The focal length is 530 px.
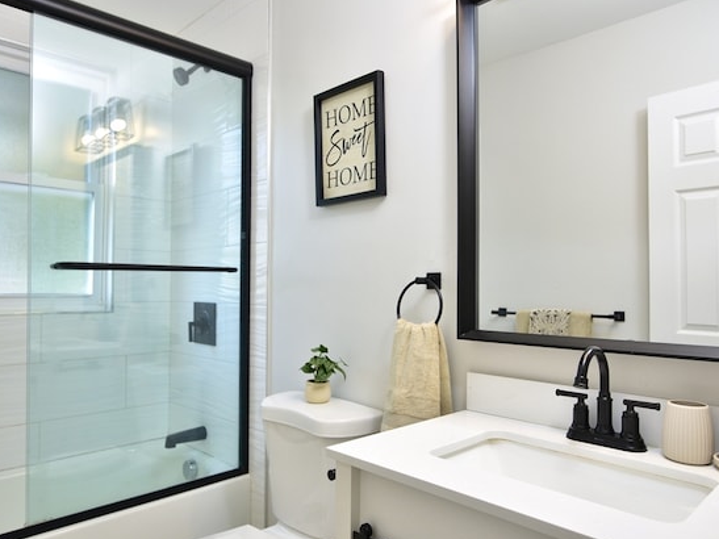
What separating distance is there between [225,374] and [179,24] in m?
1.68

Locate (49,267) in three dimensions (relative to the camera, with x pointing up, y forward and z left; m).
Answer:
(0.01, 1.69, 0.98)

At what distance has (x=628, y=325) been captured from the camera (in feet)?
3.57

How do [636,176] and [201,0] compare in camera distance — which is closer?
[636,176]

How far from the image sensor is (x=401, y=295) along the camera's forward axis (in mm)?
1459

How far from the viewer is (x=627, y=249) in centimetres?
111

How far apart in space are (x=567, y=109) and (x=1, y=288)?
215 centimetres

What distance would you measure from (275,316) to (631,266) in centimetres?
133

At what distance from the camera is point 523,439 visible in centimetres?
112

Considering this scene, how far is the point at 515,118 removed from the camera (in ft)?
4.31

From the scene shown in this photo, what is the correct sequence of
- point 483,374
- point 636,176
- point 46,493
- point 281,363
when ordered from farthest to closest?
1. point 281,363
2. point 46,493
3. point 483,374
4. point 636,176

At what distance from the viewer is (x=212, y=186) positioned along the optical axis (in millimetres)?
2082

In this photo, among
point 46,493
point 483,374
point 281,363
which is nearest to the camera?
point 483,374

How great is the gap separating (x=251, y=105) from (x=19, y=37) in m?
0.98

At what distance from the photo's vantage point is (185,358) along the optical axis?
6.68 ft

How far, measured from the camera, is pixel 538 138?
1.28m

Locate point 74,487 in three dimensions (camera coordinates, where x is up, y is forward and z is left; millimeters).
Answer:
(-694, 1704, 909)

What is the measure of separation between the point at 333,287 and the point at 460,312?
1.81 feet

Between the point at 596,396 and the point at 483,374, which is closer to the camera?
the point at 596,396

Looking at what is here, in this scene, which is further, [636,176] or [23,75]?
[23,75]

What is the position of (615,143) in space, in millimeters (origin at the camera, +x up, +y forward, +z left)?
(274, 1134, -560)

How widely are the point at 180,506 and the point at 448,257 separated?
131 cm

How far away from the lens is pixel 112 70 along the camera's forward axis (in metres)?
1.84
